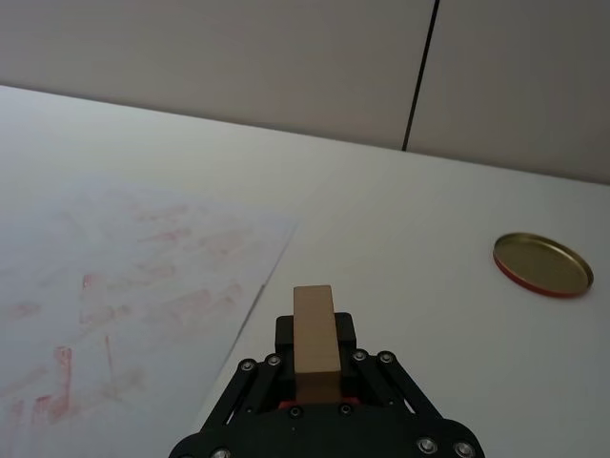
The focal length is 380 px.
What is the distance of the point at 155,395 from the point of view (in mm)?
184

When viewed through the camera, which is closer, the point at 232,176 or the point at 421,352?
the point at 421,352

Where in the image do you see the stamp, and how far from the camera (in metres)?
(315, 316), 0.160 metres

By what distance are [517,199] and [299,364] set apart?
0.904 ft

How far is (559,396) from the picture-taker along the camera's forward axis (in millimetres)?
192

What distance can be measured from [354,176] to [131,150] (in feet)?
0.723

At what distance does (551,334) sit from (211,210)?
0.813 ft

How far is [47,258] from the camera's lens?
252 millimetres

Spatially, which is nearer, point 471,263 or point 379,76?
point 471,263

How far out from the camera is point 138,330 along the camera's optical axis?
21.2 centimetres

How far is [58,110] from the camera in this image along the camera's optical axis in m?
0.433

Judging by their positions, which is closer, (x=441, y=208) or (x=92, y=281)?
(x=92, y=281)

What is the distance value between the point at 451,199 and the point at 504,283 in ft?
0.321

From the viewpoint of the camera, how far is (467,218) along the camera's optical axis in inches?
12.01

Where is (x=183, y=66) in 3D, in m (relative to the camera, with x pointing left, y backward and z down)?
(0.135, -0.418, -0.183)

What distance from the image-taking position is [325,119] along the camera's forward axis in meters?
0.410

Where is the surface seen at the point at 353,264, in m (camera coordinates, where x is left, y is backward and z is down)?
(-0.034, -0.260, 0.024)

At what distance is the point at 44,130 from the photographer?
0.392 metres
